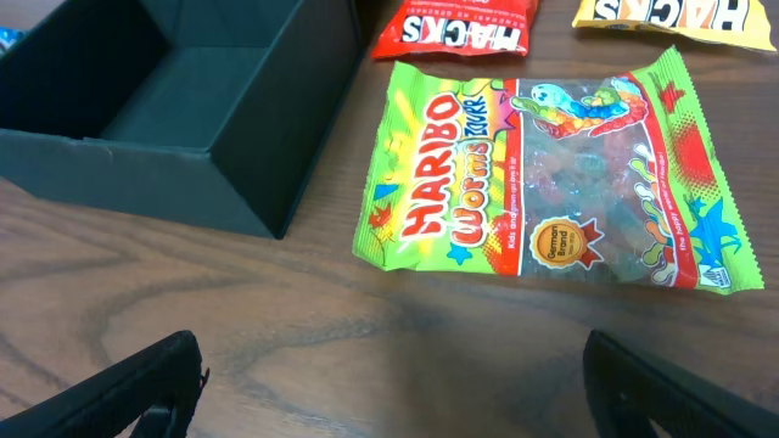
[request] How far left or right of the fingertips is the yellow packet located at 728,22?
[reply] Right by 8.5 in.
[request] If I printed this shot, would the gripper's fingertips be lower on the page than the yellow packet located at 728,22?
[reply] Yes.
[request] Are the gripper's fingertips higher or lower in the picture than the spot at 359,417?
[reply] Higher.
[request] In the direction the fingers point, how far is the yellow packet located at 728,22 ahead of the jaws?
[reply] Around 8.1 in.
